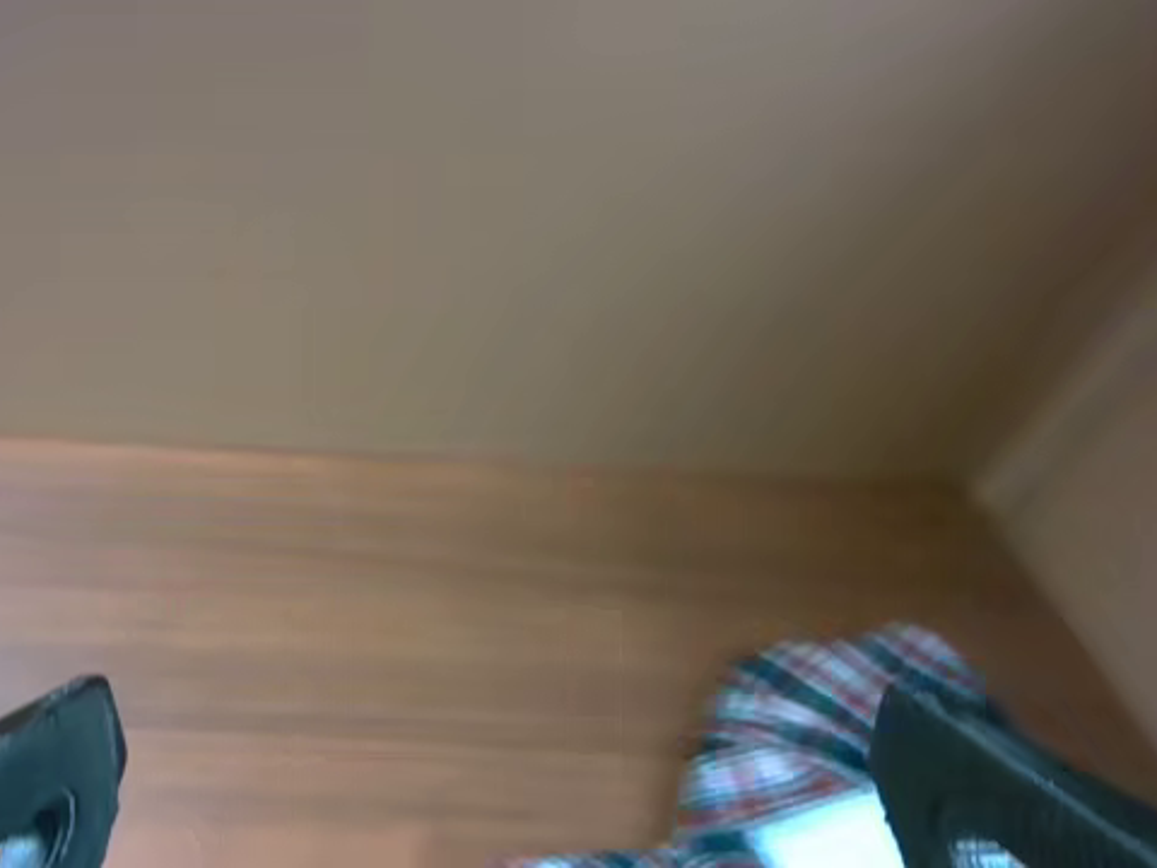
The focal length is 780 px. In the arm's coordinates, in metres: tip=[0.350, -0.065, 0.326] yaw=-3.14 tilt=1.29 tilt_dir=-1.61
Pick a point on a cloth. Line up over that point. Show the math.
Cloth: pixel (777, 760)
Going straight down, the gripper lands: below the picture
Error right in the picture: about 0.182 m
Error up in the picture: about 0.151 m
Picture right, in the arm's axes = (cos(yaw), sin(yaw)) = (cos(-3.14), sin(-3.14)) = (-1.000, -0.002)
Picture up, in the arm's axes = (-sin(yaw), cos(yaw)) = (0.002, -1.000)
Move = error right * picture right + error up * picture up = 0.182 * (-1.000, -0.002) + 0.151 * (0.002, -1.000) = (-0.182, -0.151) m
Target = tip + move = (0.350, -0.065) + (-0.182, -0.151) = (0.168, -0.216) m
Length of the move = sqrt((-0.182)^2 + (-0.151)^2) = 0.236 m
Lined up before the move (within 0.02 m)? 0.236 >= 0.02, so no
